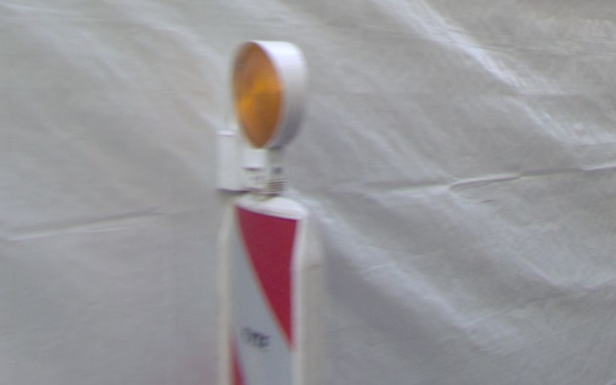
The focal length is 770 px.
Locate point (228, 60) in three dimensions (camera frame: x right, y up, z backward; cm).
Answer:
(-15, 23, -142)

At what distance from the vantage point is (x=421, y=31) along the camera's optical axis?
200 centimetres

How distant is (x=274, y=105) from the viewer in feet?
5.22

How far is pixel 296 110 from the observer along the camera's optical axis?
181 cm

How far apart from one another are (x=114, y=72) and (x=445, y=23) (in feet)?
3.17

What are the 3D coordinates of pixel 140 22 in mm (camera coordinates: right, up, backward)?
(-281, 276, -1295)

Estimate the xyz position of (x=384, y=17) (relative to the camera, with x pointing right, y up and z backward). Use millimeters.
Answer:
(172, 377, -1687)

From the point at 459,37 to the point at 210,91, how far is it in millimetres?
982

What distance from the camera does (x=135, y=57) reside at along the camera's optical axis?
1.30m

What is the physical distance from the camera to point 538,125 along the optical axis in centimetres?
228

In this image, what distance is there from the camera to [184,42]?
1387 millimetres

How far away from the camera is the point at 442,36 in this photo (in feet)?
6.86

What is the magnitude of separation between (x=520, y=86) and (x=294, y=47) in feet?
2.72

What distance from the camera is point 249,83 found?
1426 millimetres

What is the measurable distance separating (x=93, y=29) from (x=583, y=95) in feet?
5.42

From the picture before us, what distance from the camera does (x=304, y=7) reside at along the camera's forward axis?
1.54m
